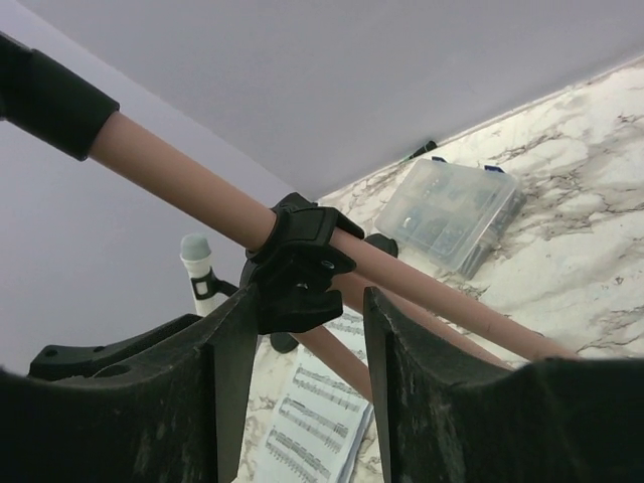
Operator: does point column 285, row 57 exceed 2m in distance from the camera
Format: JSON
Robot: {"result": false}
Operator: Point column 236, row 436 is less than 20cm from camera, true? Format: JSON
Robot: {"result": true}
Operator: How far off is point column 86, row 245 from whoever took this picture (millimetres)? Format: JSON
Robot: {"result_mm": 712}
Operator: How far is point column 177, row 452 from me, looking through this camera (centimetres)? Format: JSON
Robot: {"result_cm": 7.0}
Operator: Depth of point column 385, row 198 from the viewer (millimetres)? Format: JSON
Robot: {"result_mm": 741}
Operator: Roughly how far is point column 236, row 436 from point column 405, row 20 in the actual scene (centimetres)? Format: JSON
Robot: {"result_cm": 57.2}
